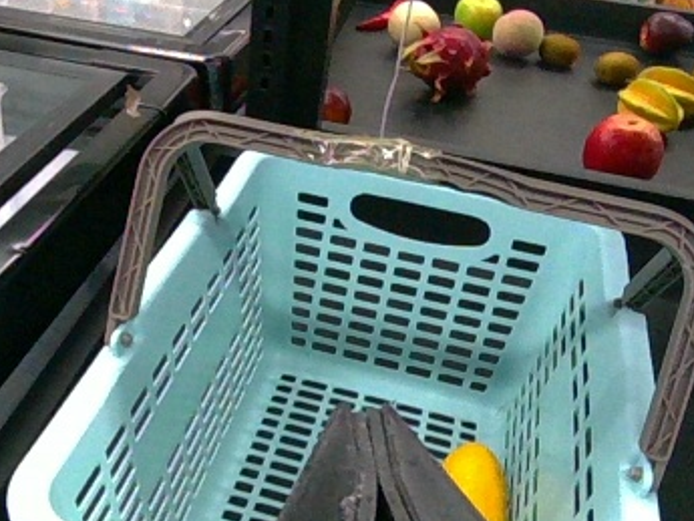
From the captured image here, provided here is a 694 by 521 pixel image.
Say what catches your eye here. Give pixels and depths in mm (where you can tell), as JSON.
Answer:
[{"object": "smooth yellow-orange mango", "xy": [477, 483]}, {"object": "aqua basket", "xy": [242, 332], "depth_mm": 623}]

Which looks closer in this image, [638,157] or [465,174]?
[465,174]

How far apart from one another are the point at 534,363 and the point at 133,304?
0.34m

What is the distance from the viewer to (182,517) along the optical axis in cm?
53.7

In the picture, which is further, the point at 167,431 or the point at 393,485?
the point at 167,431

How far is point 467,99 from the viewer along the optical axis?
4.149 ft

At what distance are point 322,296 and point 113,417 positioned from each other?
0.29m

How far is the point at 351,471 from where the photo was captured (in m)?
0.08

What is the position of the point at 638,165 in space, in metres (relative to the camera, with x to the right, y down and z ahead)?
(0.367, -0.119, 1.051)

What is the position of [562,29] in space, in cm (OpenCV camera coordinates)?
(40.4, -43.7, 156.4)

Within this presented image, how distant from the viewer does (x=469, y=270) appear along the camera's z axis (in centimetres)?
63.2

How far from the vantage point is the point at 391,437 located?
8.8 cm

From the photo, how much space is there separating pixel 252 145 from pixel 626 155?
2.503 feet

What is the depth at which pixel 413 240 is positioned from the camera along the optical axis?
0.63 m

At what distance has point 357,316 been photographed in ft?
2.21

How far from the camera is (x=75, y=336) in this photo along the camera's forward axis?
2.042 feet

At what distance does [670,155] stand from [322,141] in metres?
0.92
